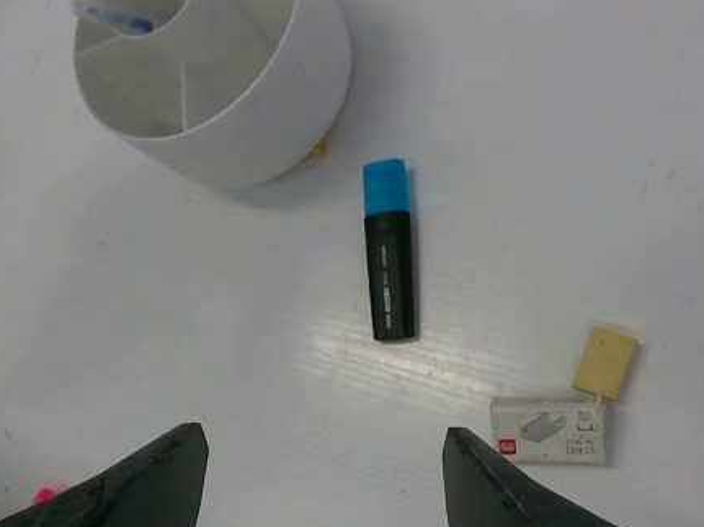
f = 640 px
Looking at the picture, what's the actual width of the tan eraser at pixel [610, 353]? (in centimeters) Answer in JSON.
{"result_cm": 2.2}
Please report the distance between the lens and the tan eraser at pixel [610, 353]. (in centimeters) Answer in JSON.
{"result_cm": 31.3}
